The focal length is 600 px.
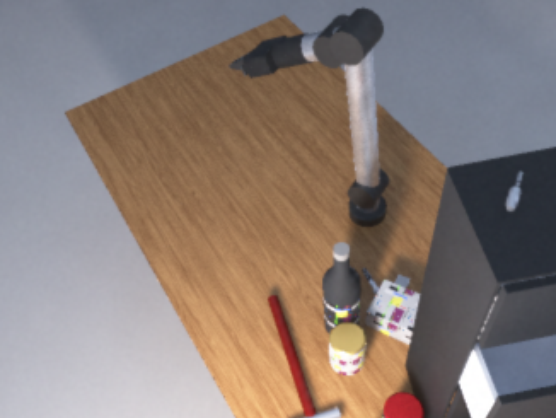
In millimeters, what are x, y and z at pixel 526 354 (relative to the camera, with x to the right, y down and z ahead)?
(386, 225, 922)

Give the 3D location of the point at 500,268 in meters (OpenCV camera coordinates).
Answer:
(0.249, 0.067, 0.670)

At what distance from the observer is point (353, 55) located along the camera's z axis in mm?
1107

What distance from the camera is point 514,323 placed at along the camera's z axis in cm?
72.5

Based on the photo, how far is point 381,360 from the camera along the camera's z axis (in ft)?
4.159

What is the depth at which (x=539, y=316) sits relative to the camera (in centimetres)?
72.1

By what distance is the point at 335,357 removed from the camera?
1.202 metres

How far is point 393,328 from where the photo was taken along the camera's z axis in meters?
1.266

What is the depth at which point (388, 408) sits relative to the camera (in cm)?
109.5

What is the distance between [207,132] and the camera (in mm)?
1736

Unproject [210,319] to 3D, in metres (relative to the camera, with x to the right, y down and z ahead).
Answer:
(-0.153, 0.255, 1.364)

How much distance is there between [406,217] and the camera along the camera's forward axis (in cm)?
149.0
